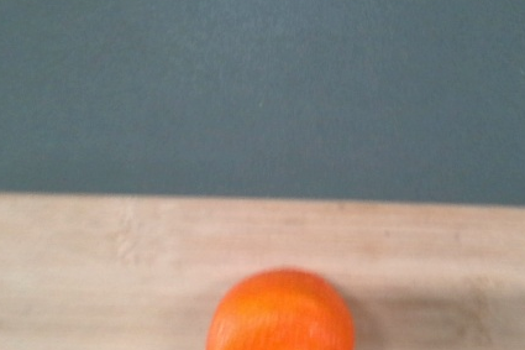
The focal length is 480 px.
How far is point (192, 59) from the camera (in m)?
0.247
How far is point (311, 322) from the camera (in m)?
0.200
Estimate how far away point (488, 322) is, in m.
0.248
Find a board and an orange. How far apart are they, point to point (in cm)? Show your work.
Board: pixel (77, 276), depth ~ 25.2 cm
Orange: pixel (279, 344), depth ~ 19.8 cm
Offset across the image ~ 11.5 cm
Depth offset = 25.2 - 19.8 = 5.4 cm
Distance = sqrt(offset across the image**2 + depth offset**2) = sqrt(11.5**2 + 5.4**2) = 12.7 cm
